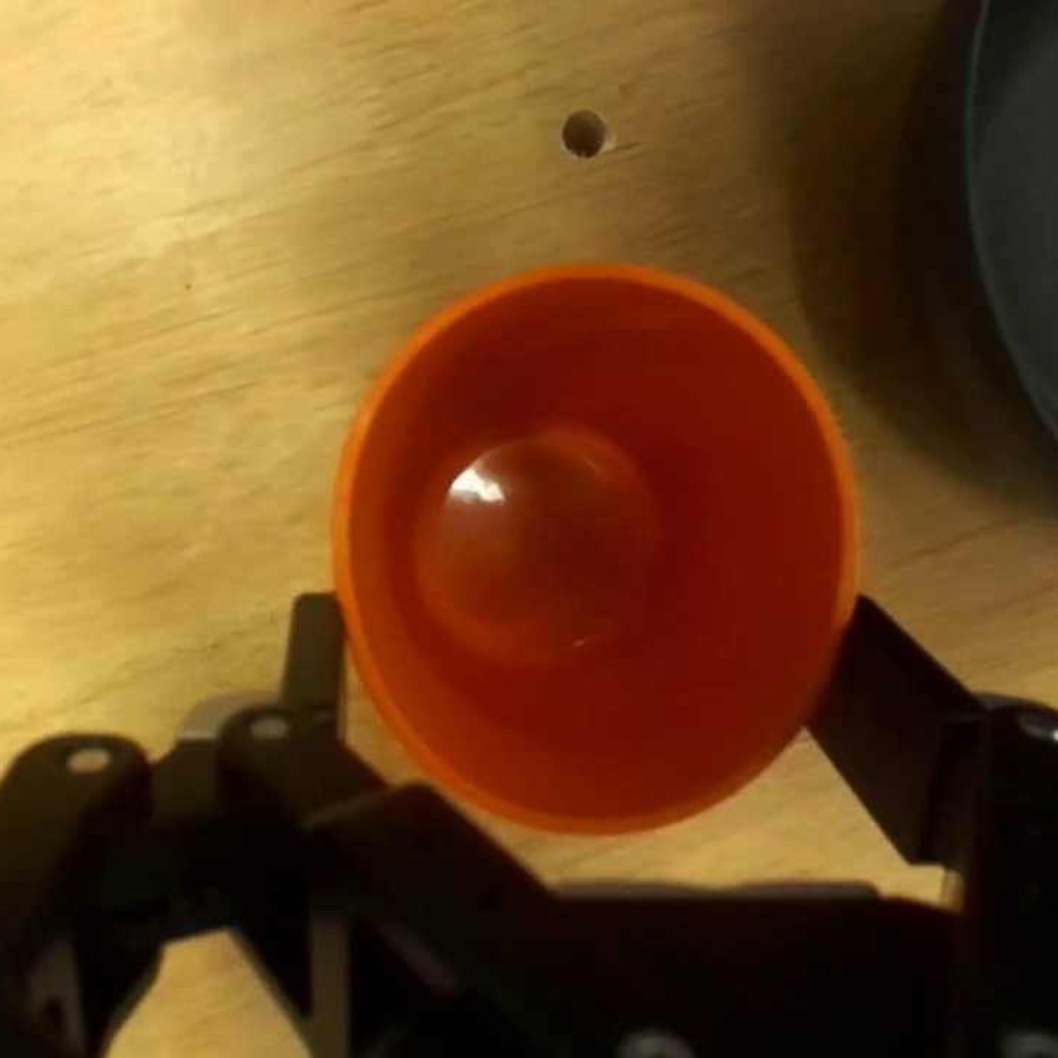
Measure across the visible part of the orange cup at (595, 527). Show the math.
True size ≈ 8.2 cm
Endpoints: (595, 266), (595, 832)
Size in pixels = 832 - 266 = 566 px
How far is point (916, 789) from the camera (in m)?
0.132
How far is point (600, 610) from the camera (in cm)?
22.5
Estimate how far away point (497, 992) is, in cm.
7.4
